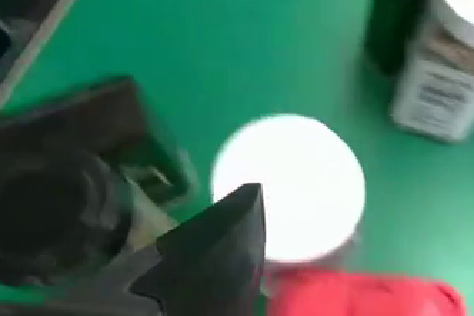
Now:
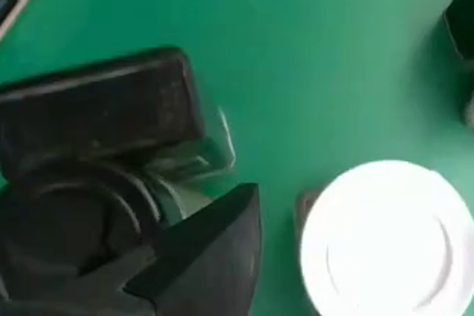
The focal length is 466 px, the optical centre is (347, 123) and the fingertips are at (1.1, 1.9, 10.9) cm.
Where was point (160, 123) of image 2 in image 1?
[115, 126]
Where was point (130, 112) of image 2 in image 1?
[93, 124]
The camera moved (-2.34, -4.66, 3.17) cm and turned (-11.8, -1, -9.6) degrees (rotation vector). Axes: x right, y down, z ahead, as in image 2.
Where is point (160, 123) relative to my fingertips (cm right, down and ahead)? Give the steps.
Match in image 1: (115, 126)
Lens distortion: small
Corrected for the turn = (115, 126) rotated by (11.8, 1, 9.6) degrees = (129, -10)
Shift in y = -10 - 123 = -133 px
Pixels from centre = -10 - 123 = -133 px
Depth = (focal length · move down - pixels from centre · move ahead) / shift = (466 · (-4.66) - (-133) · 3.17) / (-133) = (-2171.56 - (-421.61)) / (-133) = -1749.95 / (-133) = 13.2 cm
Right of the camera = (x - centre x) · depth / focal length = (160 - 347) · 13.2 / 466 = -5.3 cm
Down from the camera = (y - centre y) · depth / focal length = (123 - 123) · 13.2 / 466 = 0.0 cm
From the fingertips = (right, down, depth) - fingertips = (-5.3, 0.0, 13.2) - (1.1, 1.9, 10.9) = (-6.4, -1.9, 2.3) cm
Would the fingertips close on that exact spot? no
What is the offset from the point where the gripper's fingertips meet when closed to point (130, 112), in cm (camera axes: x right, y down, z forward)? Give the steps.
Match in image 1: (93, 124)
Lens distortion: small
Corrected for the turn = (93, 124) rotated by (11.8, 1, 9.6) degrees = (107, -16)
Shift in y = -16 - 112 = -128 px
Pixels from centre = -16 - 123 = -139 px
Depth = (focal length · move down - pixels from centre · move ahead) / shift = (466 · (-4.66) - (-139) · 3.17) / (-128) = (-2171.56 - (-440.63)) / (-128) = -1730.93 / (-128) = 13.5 cm
Right of the camera = (x - centre x) · depth / focal length = (130 - 347) · 13.5 / 466 = -6.3 cm
Down from the camera = (y - centre y) · depth / focal length = (112 - 123) · 13.5 / 466 = -0.3 cm
From the fingertips = (right, down, depth) - fingertips = (-6.3, -0.3, 13.5) - (1.1, 1.9, 10.9) = (-7.4, -2.2, 2.6) cm
Would the fingertips close on that exact spot? no
